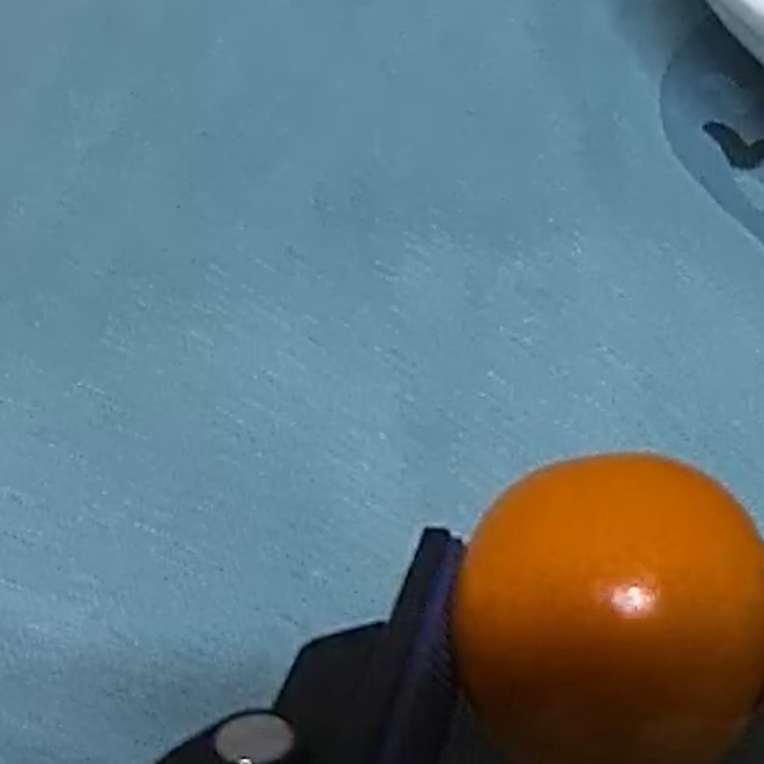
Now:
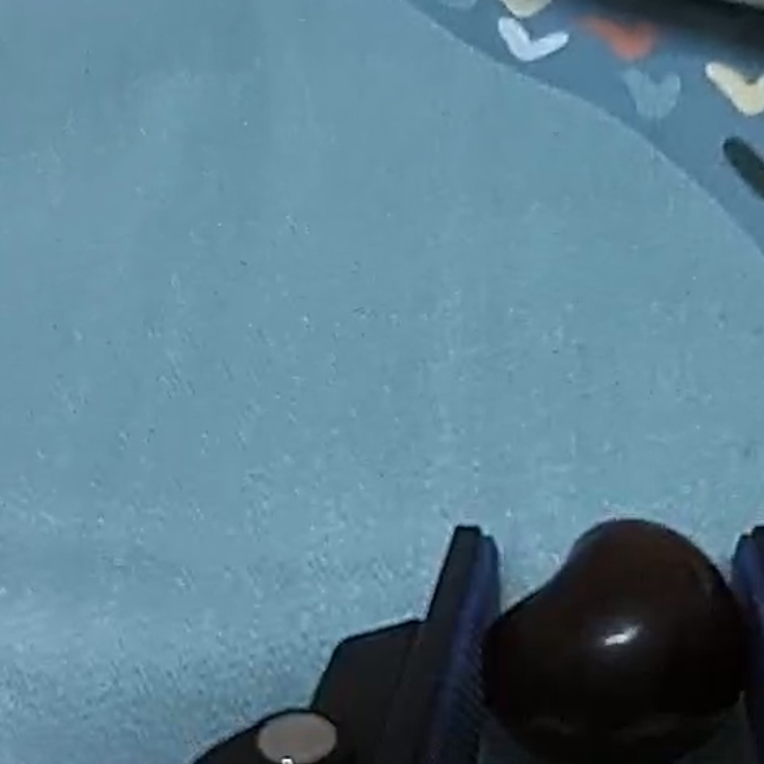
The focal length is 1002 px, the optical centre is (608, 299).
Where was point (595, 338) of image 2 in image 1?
out of view
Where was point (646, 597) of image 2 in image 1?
moved
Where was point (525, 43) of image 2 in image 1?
out of view
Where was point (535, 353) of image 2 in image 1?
out of view
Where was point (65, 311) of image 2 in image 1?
[295, 546]
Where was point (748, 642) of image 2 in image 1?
on the gripper
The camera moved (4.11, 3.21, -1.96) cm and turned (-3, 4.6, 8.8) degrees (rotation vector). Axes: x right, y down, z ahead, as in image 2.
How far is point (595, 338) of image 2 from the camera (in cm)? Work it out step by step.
Match in image 1: out of view, so can't triangulate
Depth by eye: about 15.1 cm
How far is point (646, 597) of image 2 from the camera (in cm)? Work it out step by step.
Match in image 1: it moved, so can't triangulate
Depth by eye: about 10.3 cm
